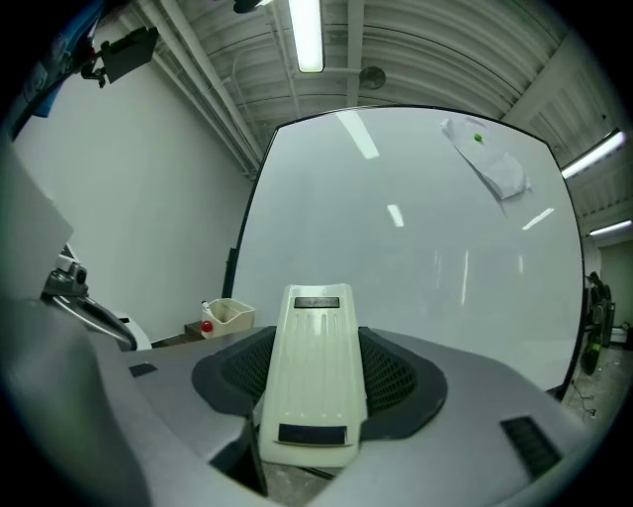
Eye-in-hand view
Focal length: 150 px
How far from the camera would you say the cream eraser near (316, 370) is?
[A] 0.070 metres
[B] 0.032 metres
[A] 0.070 metres
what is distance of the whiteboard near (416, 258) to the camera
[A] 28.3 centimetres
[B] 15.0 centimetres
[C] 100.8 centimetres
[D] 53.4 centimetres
[A] 28.3 centimetres
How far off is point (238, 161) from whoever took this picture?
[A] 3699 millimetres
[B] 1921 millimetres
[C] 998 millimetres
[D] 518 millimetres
[B] 1921 millimetres
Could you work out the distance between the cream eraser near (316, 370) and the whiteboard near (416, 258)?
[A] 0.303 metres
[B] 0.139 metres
[A] 0.303 metres
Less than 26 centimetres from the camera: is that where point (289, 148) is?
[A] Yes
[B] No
[B] No
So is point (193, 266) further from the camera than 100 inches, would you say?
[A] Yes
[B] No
[B] No
